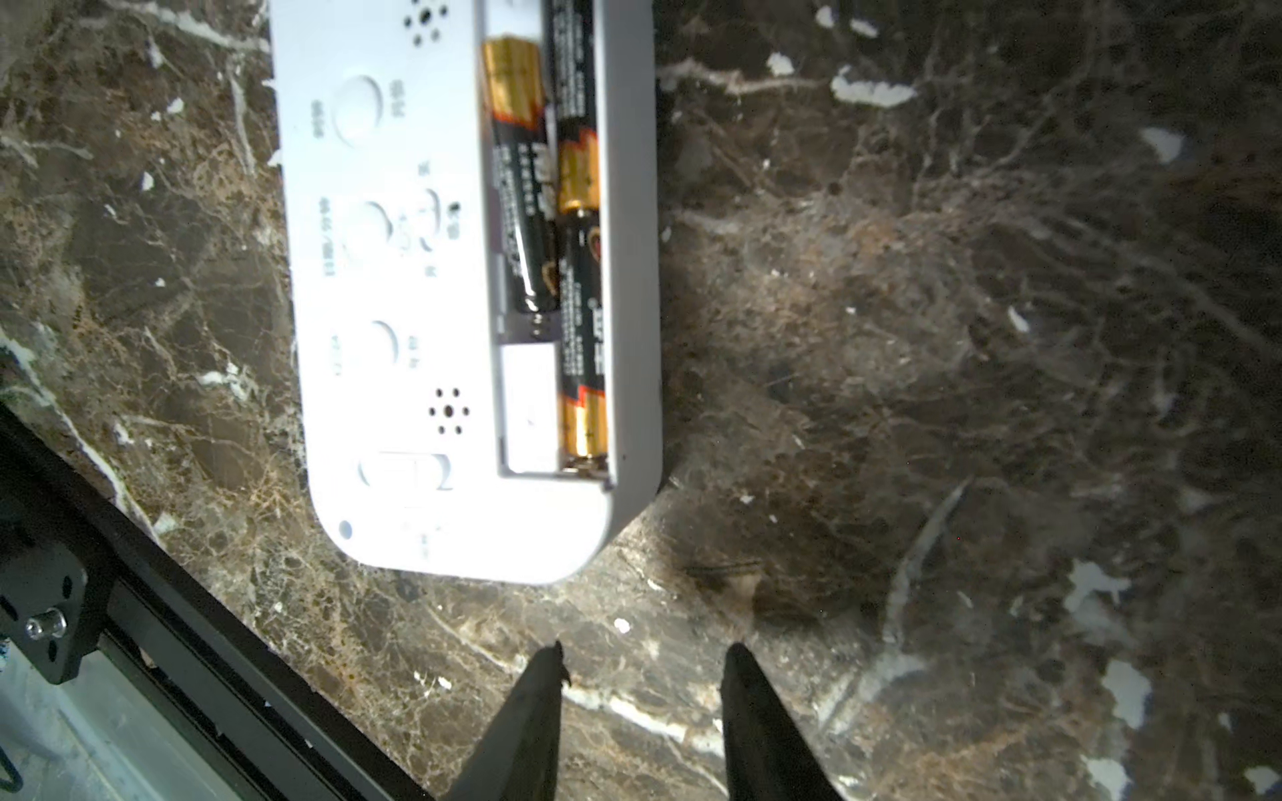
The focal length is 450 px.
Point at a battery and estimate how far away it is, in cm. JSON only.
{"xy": [514, 59], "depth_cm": 7.9}
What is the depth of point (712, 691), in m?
0.129
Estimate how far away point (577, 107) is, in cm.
8.1
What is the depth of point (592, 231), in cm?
8.4
